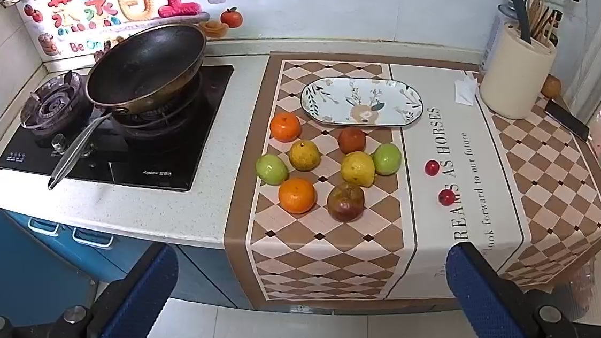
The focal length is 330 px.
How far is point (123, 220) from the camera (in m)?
0.568
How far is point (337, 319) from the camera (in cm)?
114.7
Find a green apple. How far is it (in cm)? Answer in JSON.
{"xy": [386, 158], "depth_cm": 60.5}
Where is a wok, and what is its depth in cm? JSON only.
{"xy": [140, 73], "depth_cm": 75.5}
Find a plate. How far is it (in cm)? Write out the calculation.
Position in the image: (333, 100)
Edges: (301, 98), (422, 105)
Apparent size = sqrt((422 - 301)^2 + (105 - 98)^2) = 121 px
Actual size ≈ 28.5 cm
Depth = focal length * actual size / apparent size = 330 * 28.5 / 121 = 77.7 cm
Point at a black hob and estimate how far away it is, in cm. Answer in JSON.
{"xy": [167, 162], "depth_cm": 65.5}
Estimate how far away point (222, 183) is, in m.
0.627
